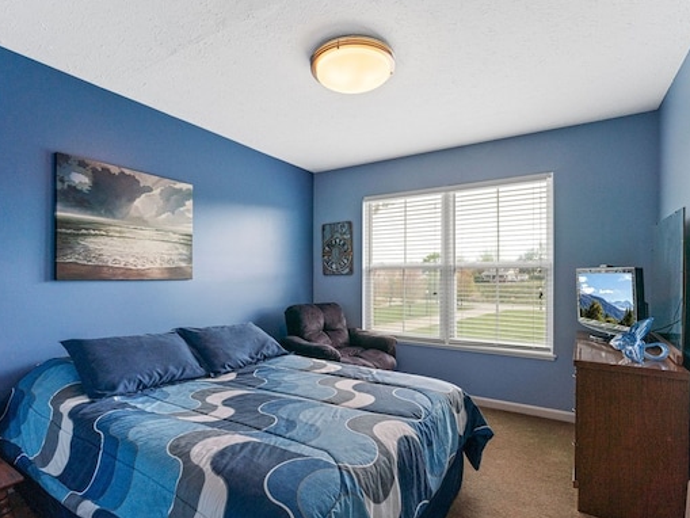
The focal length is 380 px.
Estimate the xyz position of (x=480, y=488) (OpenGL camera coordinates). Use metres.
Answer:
(0.82, -1.41, -2.32)

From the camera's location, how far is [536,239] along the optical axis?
362 centimetres

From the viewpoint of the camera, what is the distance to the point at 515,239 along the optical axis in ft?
12.2

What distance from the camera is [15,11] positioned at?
1.88 m

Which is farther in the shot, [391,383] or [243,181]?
[243,181]

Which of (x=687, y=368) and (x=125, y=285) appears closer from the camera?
(x=687, y=368)

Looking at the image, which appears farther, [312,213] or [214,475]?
[312,213]

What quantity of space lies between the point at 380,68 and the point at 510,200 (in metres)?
2.15

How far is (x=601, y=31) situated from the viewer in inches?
83.7

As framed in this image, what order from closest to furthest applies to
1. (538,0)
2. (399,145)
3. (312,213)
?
(538,0), (399,145), (312,213)

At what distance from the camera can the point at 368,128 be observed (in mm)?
3447

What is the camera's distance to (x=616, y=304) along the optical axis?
8.81 ft

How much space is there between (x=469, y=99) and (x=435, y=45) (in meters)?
0.80

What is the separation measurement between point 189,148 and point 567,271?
349 cm

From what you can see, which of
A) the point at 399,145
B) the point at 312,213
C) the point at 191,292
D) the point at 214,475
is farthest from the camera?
the point at 312,213

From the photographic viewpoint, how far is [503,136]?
145 inches

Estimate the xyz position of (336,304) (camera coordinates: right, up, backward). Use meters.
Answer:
(-0.10, -0.54, -4.45)

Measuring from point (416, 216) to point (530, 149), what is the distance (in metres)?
1.24

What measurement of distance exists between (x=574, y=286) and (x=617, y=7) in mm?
2179

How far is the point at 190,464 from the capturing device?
1.32 m

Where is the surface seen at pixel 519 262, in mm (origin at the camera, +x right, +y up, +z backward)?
(1659, -38, -3690)

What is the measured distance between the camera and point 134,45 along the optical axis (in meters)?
2.17

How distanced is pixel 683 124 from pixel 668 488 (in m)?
2.09
